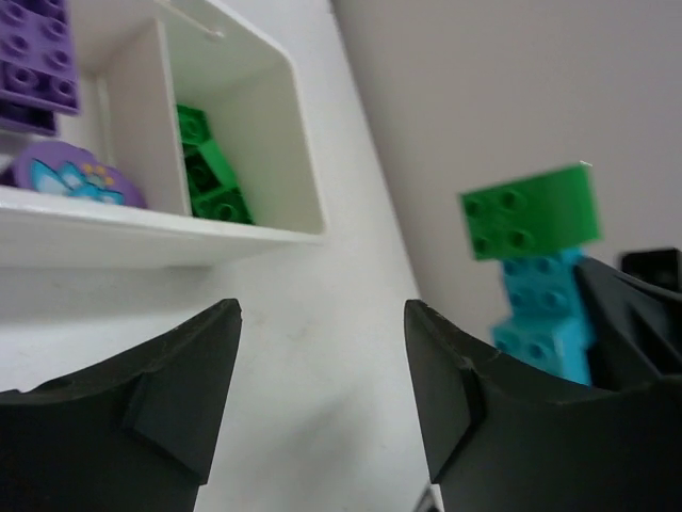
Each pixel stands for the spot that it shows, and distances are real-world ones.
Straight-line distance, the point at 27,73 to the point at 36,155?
3.5 cm.
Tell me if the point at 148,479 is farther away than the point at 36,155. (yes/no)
No.
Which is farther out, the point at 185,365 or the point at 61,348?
The point at 61,348.
